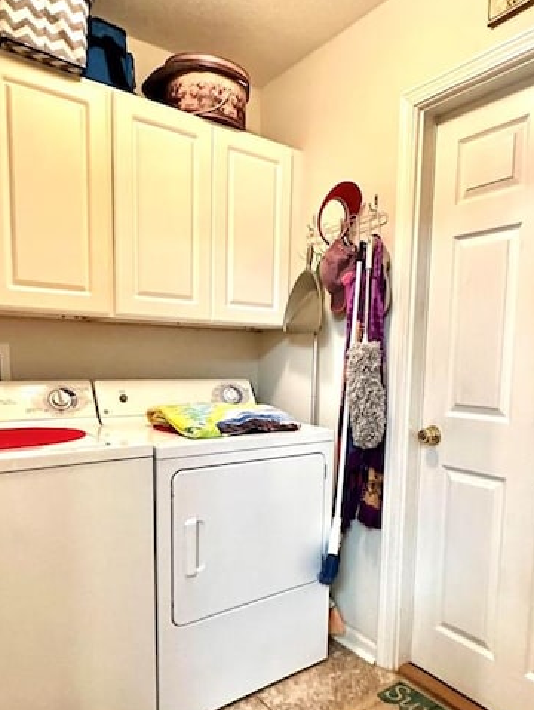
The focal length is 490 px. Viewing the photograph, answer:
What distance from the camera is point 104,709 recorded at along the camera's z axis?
1.37 m

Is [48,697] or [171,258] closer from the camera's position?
[48,697]

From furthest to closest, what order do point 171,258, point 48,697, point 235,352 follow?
1. point 235,352
2. point 171,258
3. point 48,697

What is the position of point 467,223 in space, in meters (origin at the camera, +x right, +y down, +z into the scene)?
(0.69, -0.44, 1.66)

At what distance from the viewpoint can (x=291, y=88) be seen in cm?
235

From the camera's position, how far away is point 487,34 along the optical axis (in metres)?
1.55

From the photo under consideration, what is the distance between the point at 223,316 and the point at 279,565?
101 cm

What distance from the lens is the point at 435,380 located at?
173 cm

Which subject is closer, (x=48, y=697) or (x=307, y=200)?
(x=48, y=697)

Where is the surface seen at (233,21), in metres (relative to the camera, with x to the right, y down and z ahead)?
(-0.11, -1.27, 2.07)

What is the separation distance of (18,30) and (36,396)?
44.4 inches

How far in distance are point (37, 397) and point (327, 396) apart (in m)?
1.12

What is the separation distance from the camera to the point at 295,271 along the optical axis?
2244 millimetres

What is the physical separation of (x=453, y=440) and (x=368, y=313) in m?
0.55

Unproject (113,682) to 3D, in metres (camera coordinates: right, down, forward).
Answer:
(-0.45, 0.99, 1.39)

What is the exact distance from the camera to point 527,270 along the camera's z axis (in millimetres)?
1480

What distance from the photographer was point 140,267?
186 centimetres

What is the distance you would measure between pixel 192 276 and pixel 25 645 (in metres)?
1.33

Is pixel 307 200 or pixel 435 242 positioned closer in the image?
pixel 435 242

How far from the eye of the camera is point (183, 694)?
1495 mm

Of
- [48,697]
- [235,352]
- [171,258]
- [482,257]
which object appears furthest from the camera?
[235,352]

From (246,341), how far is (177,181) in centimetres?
85

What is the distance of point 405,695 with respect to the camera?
1603 mm
